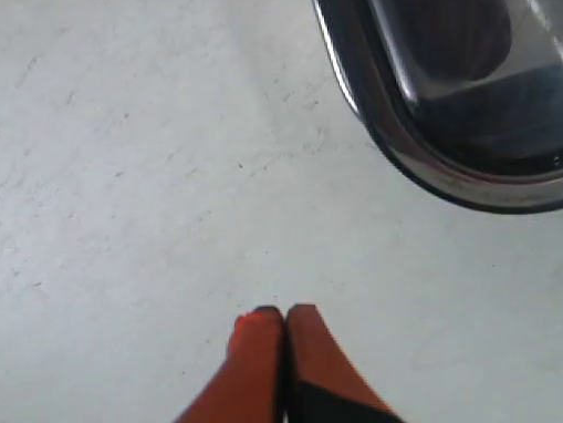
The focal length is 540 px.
Question: What is the depth value of pixel 38,69? Round it.
Answer: I'd estimate 0.21m.

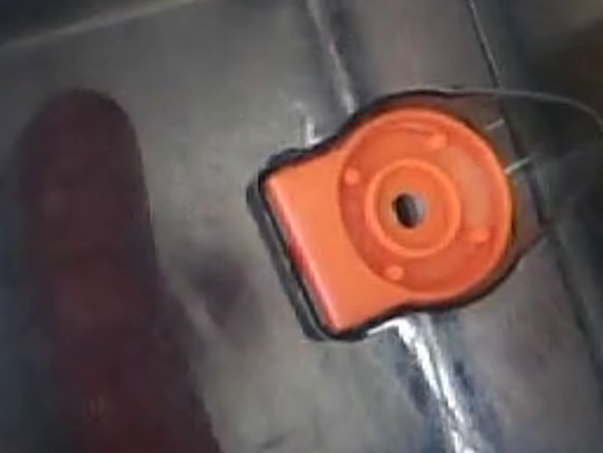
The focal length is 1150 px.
Question: What is the depth value of pixel 289,83? Round it.
Answer: I'd estimate 0.25m.

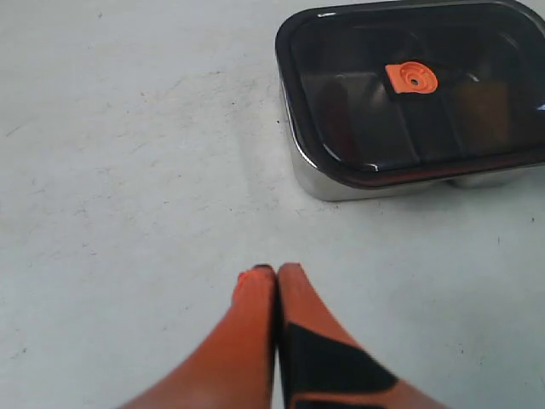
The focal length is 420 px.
Question: What is the depth value of pixel 15,244? Round it.
Answer: I'd estimate 0.29m.

